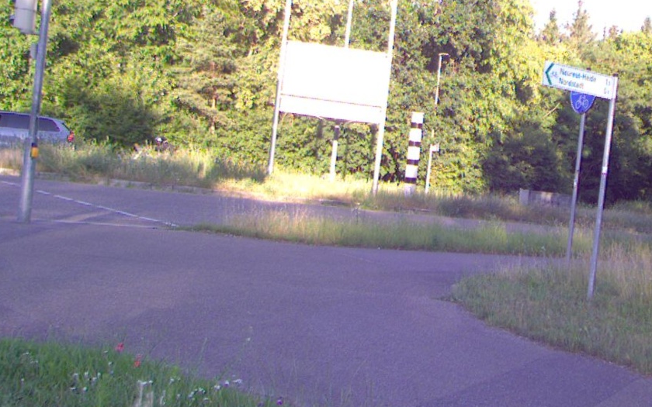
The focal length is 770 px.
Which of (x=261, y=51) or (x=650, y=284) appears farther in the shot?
(x=261, y=51)

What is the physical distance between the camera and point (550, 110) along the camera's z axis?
202 ft

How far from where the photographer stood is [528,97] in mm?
56814

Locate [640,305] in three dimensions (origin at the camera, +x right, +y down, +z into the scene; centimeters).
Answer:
(347, 109, 804)

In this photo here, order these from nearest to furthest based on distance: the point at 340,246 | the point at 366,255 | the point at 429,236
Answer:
the point at 366,255
the point at 340,246
the point at 429,236

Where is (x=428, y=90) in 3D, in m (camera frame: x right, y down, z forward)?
(6.20, -6.54, 45.70)

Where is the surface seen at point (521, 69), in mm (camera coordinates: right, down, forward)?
(13798, -9137, 52475)

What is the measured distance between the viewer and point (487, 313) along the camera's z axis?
7.46m

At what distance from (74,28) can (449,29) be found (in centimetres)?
2084

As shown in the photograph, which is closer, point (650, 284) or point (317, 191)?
point (650, 284)

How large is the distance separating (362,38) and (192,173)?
25.8 meters

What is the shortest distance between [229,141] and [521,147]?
19804mm

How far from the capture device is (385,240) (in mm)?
13325

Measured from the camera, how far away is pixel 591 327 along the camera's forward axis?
6.97 m

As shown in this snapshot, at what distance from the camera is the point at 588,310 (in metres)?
7.86

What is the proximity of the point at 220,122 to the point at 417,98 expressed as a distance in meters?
11.5

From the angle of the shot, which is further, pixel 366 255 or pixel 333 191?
pixel 333 191

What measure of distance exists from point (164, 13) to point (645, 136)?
131ft

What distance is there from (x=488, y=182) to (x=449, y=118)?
196 inches

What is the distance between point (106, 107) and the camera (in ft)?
143

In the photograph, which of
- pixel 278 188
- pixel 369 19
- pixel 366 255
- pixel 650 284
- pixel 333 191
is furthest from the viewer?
pixel 369 19

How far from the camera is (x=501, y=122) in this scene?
51989 mm

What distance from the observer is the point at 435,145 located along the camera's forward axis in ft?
154
